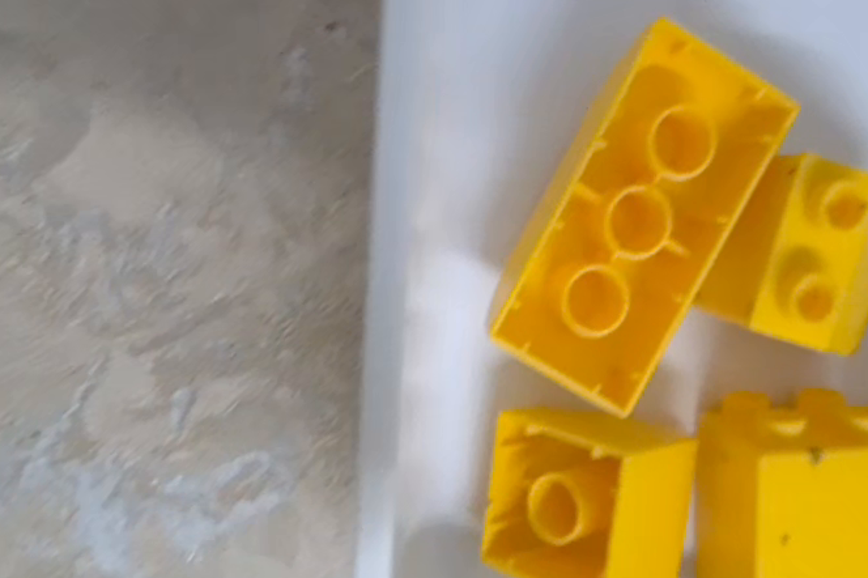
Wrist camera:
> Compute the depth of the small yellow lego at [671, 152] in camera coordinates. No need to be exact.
0.17 m.
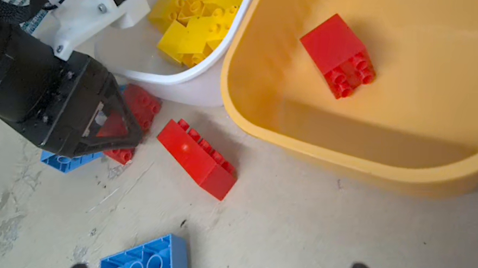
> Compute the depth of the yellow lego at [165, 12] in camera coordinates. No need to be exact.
0.38 m.
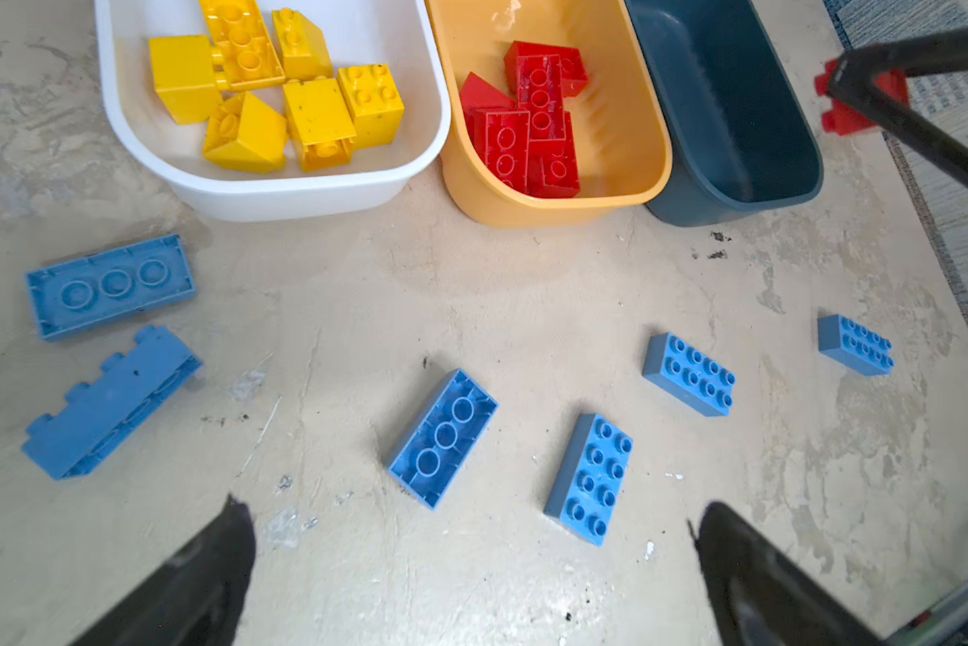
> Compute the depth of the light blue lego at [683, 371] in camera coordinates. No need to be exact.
0.32 m.
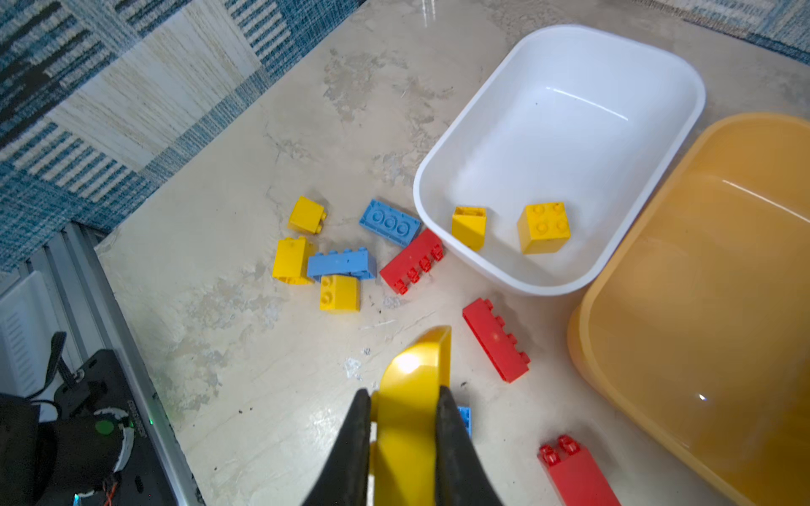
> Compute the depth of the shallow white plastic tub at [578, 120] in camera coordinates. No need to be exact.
0.32 m.
